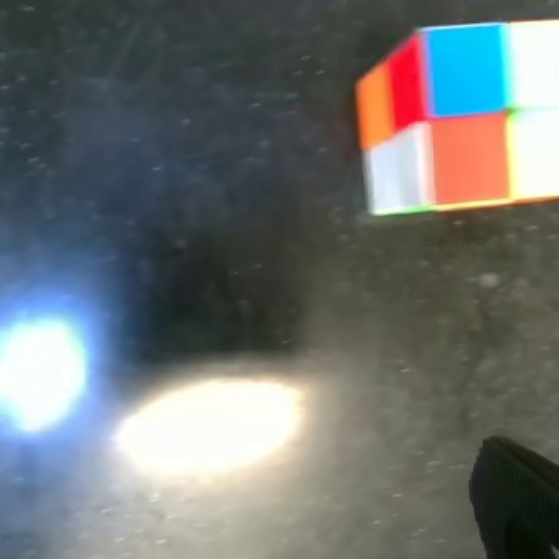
**Question:** With a tolerance of 5cm, is the gripper pointed at the colour cube @ <477, 98>?
(a) No
(b) Yes
**Answer:** a

